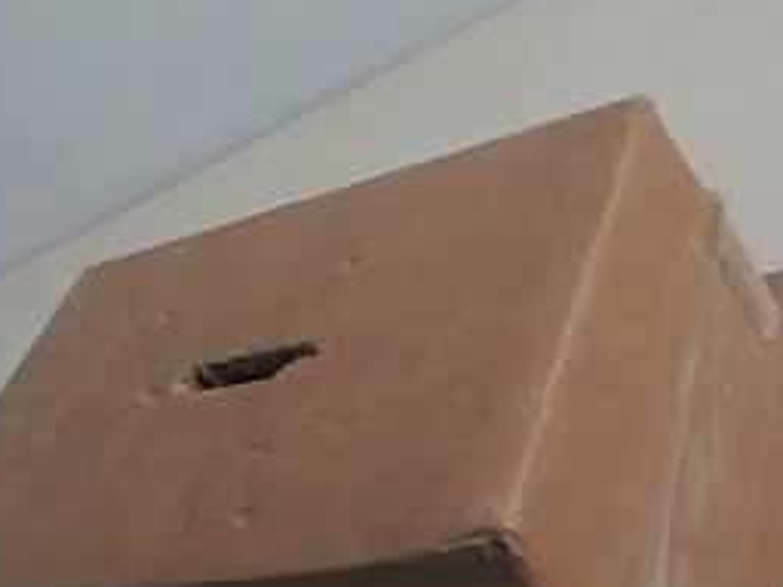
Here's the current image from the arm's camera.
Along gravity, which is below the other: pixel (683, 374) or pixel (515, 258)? Pixel (683, 374).
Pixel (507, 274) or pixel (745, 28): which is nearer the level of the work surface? Pixel (745, 28).
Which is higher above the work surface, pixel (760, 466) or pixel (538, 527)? Pixel (538, 527).
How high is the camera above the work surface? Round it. 0.27 metres.
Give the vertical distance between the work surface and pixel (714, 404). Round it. 0.05 metres.
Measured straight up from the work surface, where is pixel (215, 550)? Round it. 0.11 metres.
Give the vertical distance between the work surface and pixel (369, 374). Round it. 0.11 metres.
